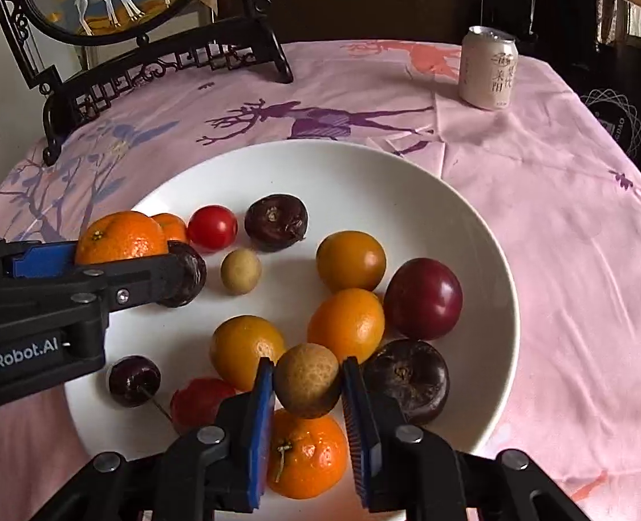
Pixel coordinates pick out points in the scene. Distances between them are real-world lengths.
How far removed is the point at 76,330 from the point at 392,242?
0.614ft

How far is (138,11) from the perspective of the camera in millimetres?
351

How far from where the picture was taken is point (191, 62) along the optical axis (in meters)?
0.444

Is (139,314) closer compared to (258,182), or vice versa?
(139,314)

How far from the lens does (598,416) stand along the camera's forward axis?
134 millimetres

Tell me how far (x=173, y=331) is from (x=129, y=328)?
3.2 cm

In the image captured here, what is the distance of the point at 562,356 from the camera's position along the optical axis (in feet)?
0.531

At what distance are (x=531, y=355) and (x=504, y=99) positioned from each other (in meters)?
0.304

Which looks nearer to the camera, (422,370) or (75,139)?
(422,370)

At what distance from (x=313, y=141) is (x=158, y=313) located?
0.164 metres

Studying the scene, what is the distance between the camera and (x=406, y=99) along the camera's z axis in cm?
36.1

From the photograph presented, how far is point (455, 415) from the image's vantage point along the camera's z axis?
0.137 m

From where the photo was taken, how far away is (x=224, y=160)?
0.251m

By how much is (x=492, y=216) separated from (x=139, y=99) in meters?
0.524

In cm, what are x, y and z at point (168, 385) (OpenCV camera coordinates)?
(-8.5, 6.9, 17.4)

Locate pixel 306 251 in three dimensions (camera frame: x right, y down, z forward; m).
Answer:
(-0.009, -0.005, 0.223)

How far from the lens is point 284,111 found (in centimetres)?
36.0

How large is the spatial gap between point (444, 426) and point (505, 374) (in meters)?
0.036

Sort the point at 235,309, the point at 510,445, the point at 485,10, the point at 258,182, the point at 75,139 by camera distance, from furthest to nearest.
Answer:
1. the point at 485,10
2. the point at 75,139
3. the point at 258,182
4. the point at 235,309
5. the point at 510,445

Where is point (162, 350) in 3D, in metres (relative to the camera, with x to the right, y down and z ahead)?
(-0.094, 0.053, 0.189)

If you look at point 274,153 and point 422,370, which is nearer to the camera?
point 422,370

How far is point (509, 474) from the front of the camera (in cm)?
5.7

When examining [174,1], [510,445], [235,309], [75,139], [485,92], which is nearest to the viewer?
[510,445]
